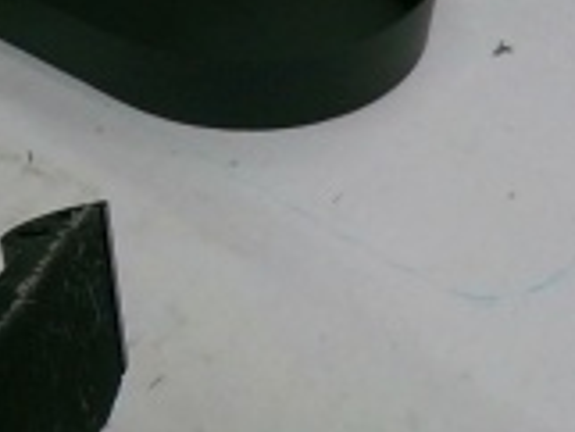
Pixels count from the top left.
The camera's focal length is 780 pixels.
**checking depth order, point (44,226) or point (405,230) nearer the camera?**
Point (44,226).

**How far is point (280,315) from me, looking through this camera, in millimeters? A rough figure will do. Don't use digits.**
Two hundred twenty-five millimetres.

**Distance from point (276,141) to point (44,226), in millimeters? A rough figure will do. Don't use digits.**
One hundred seventy-eight millimetres.

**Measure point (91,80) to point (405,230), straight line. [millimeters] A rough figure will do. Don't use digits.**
One hundred twenty-nine millimetres.

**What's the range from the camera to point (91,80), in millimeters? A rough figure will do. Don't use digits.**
Two hundred ninety-three millimetres.

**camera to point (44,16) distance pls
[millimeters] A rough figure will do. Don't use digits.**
Two hundred eighty-seven millimetres.

